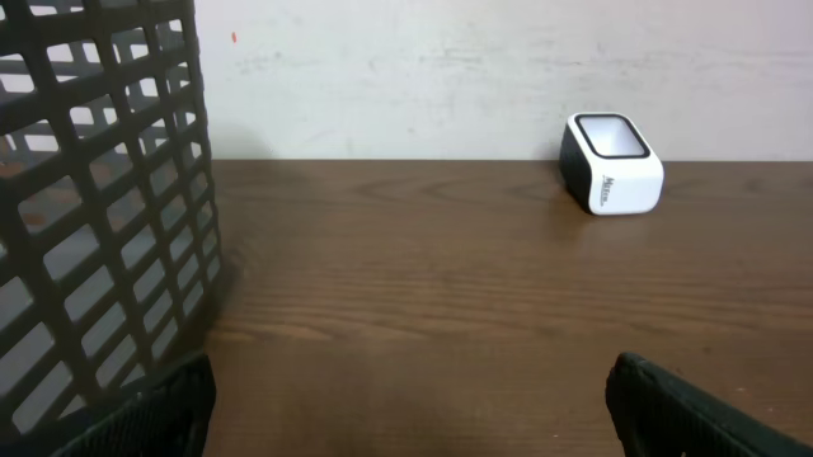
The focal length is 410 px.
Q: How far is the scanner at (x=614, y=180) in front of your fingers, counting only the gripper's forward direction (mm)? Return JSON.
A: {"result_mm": 356}
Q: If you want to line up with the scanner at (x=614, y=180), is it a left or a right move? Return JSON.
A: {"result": "right"}
